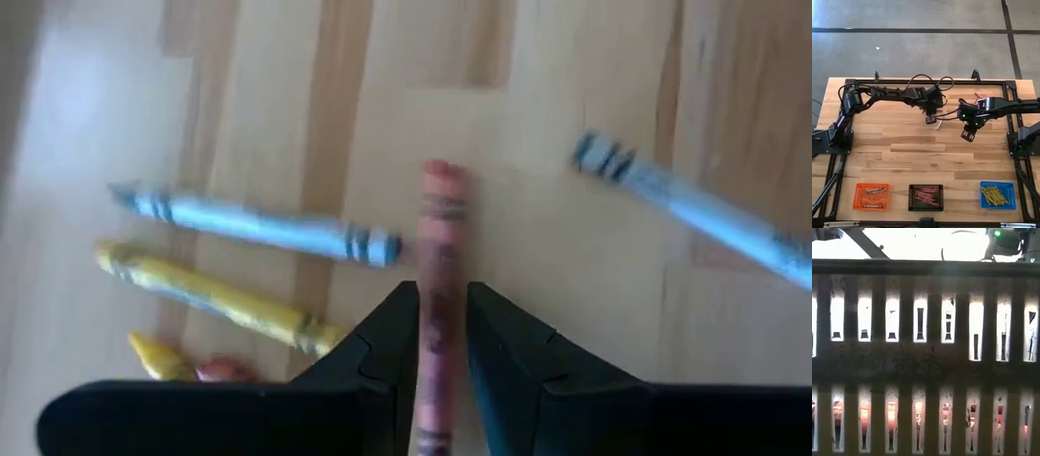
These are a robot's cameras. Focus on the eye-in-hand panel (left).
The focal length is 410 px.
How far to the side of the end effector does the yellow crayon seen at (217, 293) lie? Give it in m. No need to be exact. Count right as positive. -0.07
